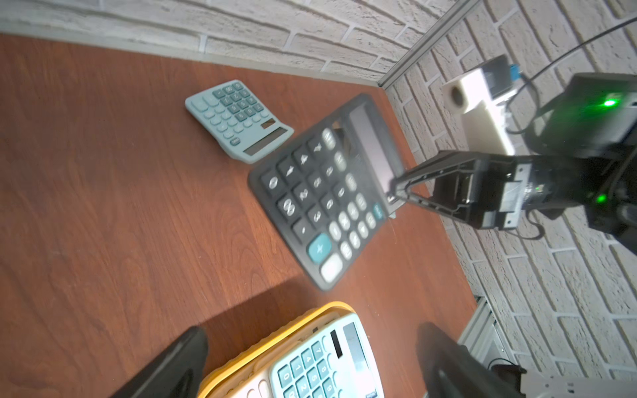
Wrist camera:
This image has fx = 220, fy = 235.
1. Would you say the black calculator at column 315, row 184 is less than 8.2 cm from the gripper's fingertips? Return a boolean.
false
